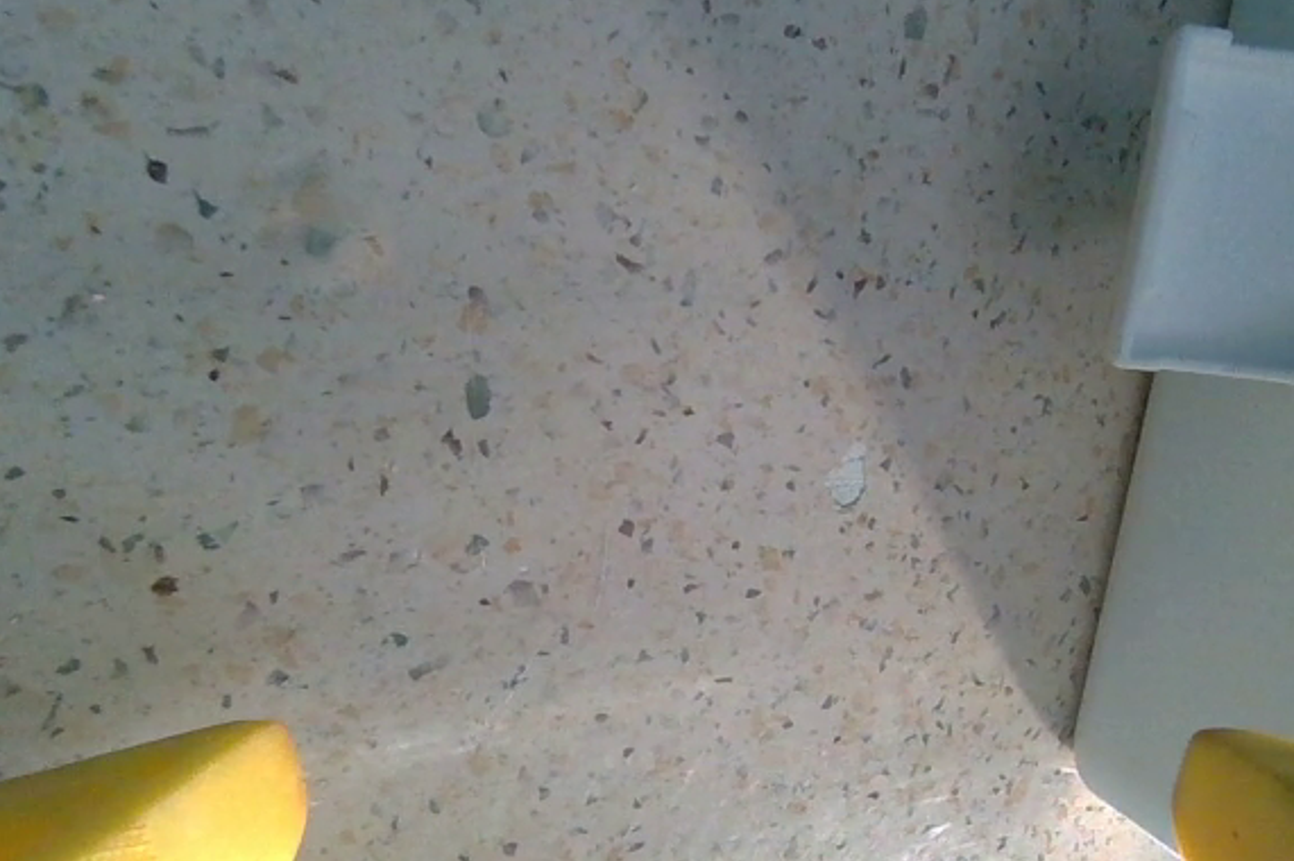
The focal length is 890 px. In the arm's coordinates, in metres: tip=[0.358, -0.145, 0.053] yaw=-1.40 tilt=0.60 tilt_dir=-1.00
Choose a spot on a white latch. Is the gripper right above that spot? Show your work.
White latch: at (1267, 227)
Spot straight below the gripper: (582, 627)
Error right in the image ≈ 0.101 m
Error up in the image ≈ 0.057 m
Image right, in the arm's axes = (cos(yaw), sin(yaw)) = (cos(-1.40), sin(-1.40)) = (0.170, -0.985)
Image up, in the arm's axes = (-sin(yaw), cos(yaw)) = (0.985, 0.170)
Move = error right · image right + error up · image up = 0.101 · (0.170, -0.985) + 0.057 · (0.985, 0.170) = (0.073, -0.090) m
Goal = tip + move = (0.358, -0.145) + (0.073, -0.090) = (0.431, -0.235) m
Distance to move = √(0.073² + (-0.090)²) = 0.116 m
Lined up (within 0.02 m)? 0.116 ≥ 0.02, so no
